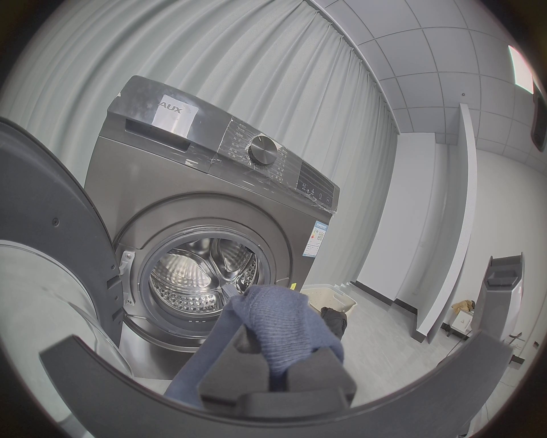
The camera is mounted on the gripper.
Given the spot at (398,170) and the spot at (314,233), the farther one from the lens is the spot at (398,170).
Looking through the camera, the spot at (318,177) is about 0.39 m away.
Looking through the camera, the spot at (349,197) is about 1.43 m away.
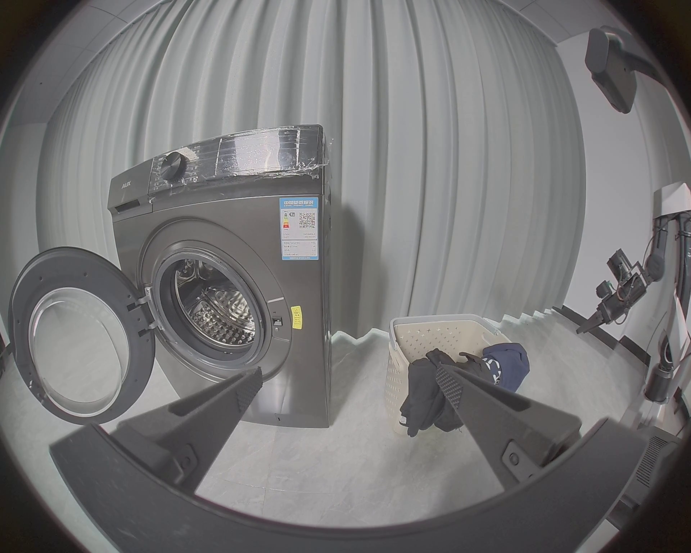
Given the spot at (486,205) and the spot at (308,303), the farther one from the lens is the spot at (486,205).
Looking through the camera, the spot at (300,144) is about 0.27 m away.
Looking through the camera, the spot at (266,337) is about 0.40 m away.
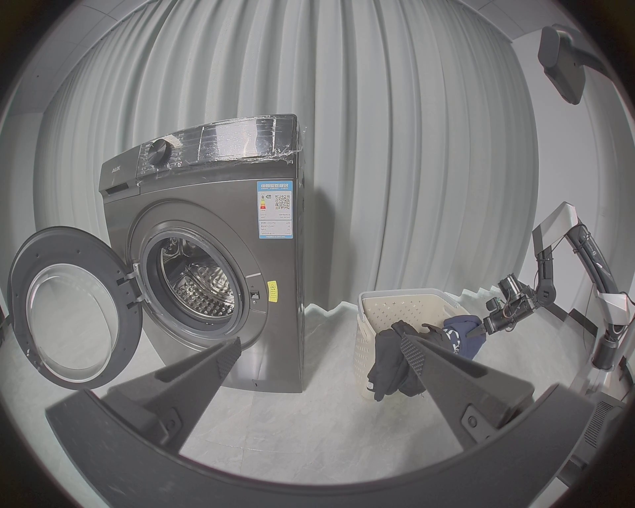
Given the spot at (379,167) and the spot at (166,305), the farther one from the lens is the spot at (379,167).
Looking through the camera, the spot at (241,289) is about 0.38 m away.
Looking through the camera, the spot at (281,369) is about 0.48 m away.
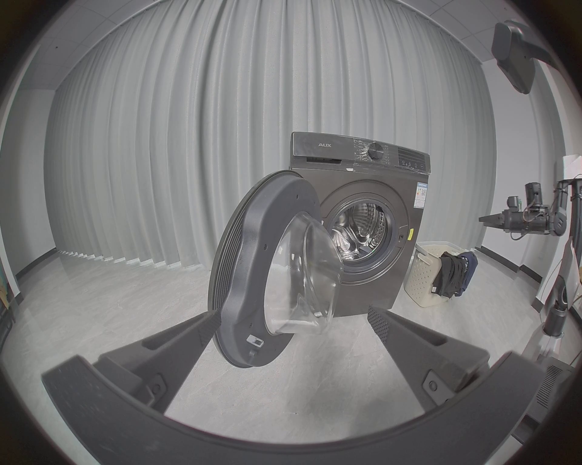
Given the spot at (203,235) and the spot at (331,139), the farther one from the lens is the spot at (203,235).
Looking through the camera, the spot at (194,142) is about 0.84 m away.
Looking through the camera, the spot at (225,215) is about 1.06 m away.
